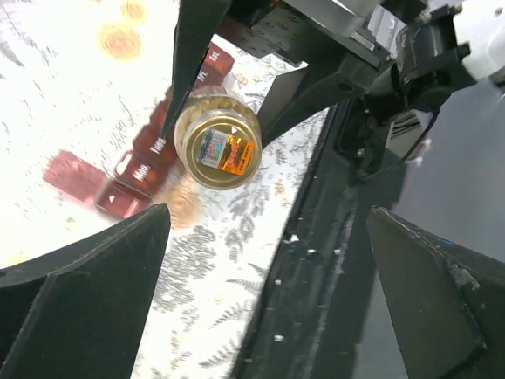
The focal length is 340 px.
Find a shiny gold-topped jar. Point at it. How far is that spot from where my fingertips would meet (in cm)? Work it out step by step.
Where the fingertips would meet: pixel (269, 214), depth ≈ 14.9 cm
Shiny gold-topped jar: pixel (218, 134), depth ≈ 16.5 cm
Ahead = object depth - fingertip depth = 16.5 - 14.9 = 1.6 cm
Right of the fingertips ≈ -2.5 cm
Down from the fingertips ≈ -3.7 cm
Distance = √(ahead² + right² + down²) = √(1.6² + (-2.5)² + (-3.7)²) = 4.7 cm
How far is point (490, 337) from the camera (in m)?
0.067
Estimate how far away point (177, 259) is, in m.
0.306
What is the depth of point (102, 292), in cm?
9.2
